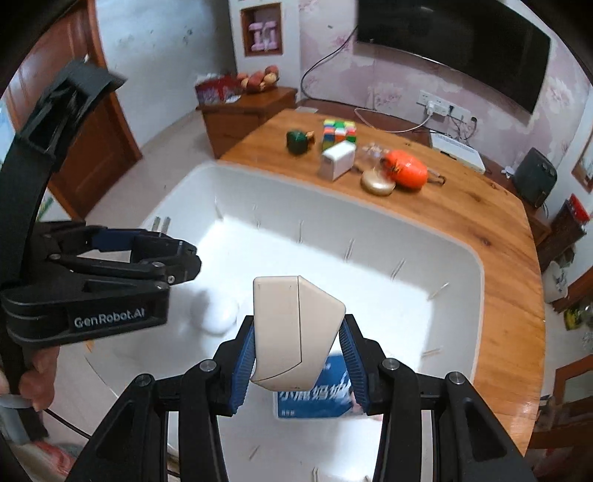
Query: Depth of the spot at column 157, row 124 from the viewer?
A) 1623 mm
B) 2768 mm
Result: A
Query: Camera-to-spot at column 455, row 296 range?
A) 181 mm
B) 88 mm
Result: A
Query: Guess how far the spot at column 439, row 333 is from the lens.
A) 104 mm
B) 33 mm
C) 186 mm
D) 59 mm
Result: C
